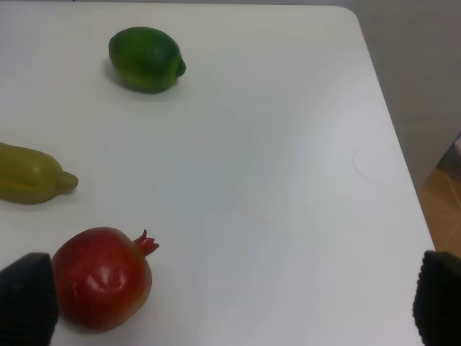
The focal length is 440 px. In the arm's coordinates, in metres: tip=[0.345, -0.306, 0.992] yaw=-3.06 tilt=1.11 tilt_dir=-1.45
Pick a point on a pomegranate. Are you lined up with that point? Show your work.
Pomegranate: at (101, 277)
Where the gripper would land, going straight down: below the image
Offset right in the image ≈ -0.100 m
Offset up in the image ≈ 0.090 m
Image right, in the arm's axes = (cos(yaw), sin(yaw)) = (cos(-3.06), sin(-3.06)) = (-0.997, -0.082)
Image up, in the arm's axes = (-sin(yaw), cos(yaw)) = (0.082, -0.997)
Move = offset right × image right + offset up × image up = -0.100 × (-0.997, -0.082) + 0.090 × (0.082, -0.997) = (0.107, -0.082) m
Target = tip + move = (0.345, -0.306) + (0.107, -0.082) = (0.452, -0.388) m
Length of the move = √(0.107² + (-0.082)²) = 0.135 m
Lined up (within 0.02 m)? 0.135 ≥ 0.02, so no
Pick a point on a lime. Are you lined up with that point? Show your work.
Lime: at (146, 60)
Where the gripper would land, going straight down: below the image
Offset right in the image ≈ -0.100 m
Offset up in the image ≈ 0.358 m
Image right, in the arm's axes = (cos(yaw), sin(yaw)) = (cos(-3.06), sin(-3.06)) = (-0.997, -0.082)
Image up, in the arm's axes = (-sin(yaw), cos(yaw)) = (0.082, -0.997)
Move = offset right × image right + offset up × image up = -0.100 × (-0.997, -0.082) + 0.358 × (0.082, -0.997) = (0.129, -0.349) m
Target = tip + move = (0.345, -0.306) + (0.129, -0.349) = (0.474, -0.655) m
Length of the move = √(0.129² + (-0.349)²) = 0.372 m
Lined up (within 0.02 m)? 0.372 ≥ 0.02, so no
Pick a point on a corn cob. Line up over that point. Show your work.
Corn cob: at (29, 173)
Where the gripper would land, going straight down: below the image
Offset right in the image ≈ -0.196 m
Offset up in the image ≈ 0.215 m
Image right, in the arm's axes = (cos(yaw), sin(yaw)) = (cos(-3.06), sin(-3.06)) = (-0.997, -0.082)
Image up, in the arm's axes = (-sin(yaw), cos(yaw)) = (0.082, -0.997)
Move = offset right × image right + offset up × image up = -0.196 × (-0.997, -0.082) + 0.215 × (0.082, -0.997) = (0.213, -0.198) m
Target = tip + move = (0.345, -0.306) + (0.213, -0.198) = (0.558, -0.504) m
Length of the move = √(0.213² + (-0.198)²) = 0.291 m
Lined up already (within 0.02 m)? 0.291 ≥ 0.02, so no
